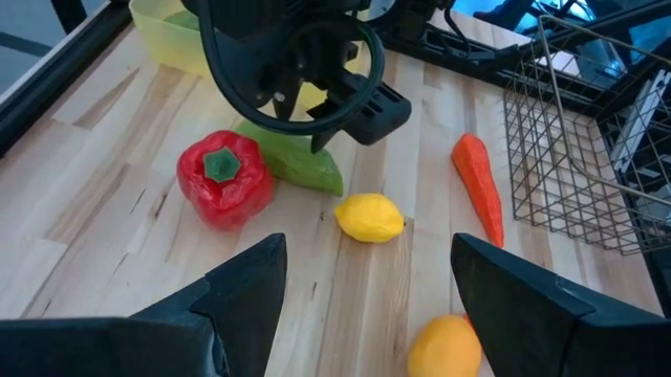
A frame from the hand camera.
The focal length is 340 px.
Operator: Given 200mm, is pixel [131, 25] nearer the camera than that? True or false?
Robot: False
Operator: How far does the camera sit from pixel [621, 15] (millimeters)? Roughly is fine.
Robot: 456
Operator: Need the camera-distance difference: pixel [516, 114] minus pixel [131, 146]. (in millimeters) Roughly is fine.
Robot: 187
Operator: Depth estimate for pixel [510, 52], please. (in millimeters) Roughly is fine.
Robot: 525
